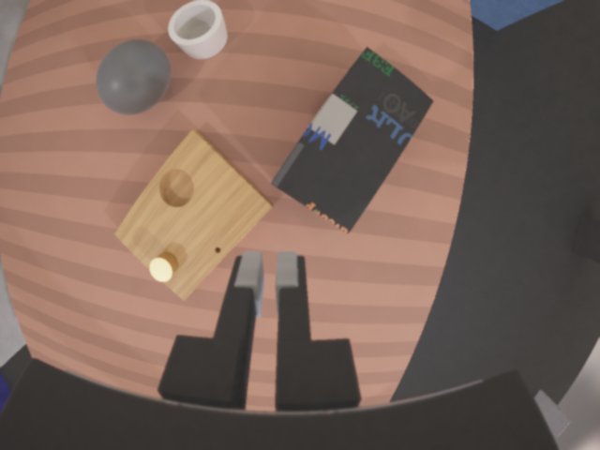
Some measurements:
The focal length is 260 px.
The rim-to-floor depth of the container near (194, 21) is 1.1 in.
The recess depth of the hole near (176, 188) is 0.4 in.
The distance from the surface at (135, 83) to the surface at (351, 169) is 5.7 in.
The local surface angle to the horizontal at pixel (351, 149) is 0 deg.
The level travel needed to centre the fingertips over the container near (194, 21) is 6.4 in.
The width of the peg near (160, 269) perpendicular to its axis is 0.7 in.
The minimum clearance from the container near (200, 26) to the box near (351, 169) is 3.6 in.
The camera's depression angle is 76 deg.
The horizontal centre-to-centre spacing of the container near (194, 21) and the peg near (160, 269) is 7.1 in.
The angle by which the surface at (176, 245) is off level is 0 deg.
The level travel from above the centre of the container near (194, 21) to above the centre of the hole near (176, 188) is 4.8 in.
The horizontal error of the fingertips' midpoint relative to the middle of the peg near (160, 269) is 3.5 in.
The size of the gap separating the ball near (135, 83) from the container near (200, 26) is 0.4 in.
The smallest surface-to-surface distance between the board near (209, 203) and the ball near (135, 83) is 1.3 in.
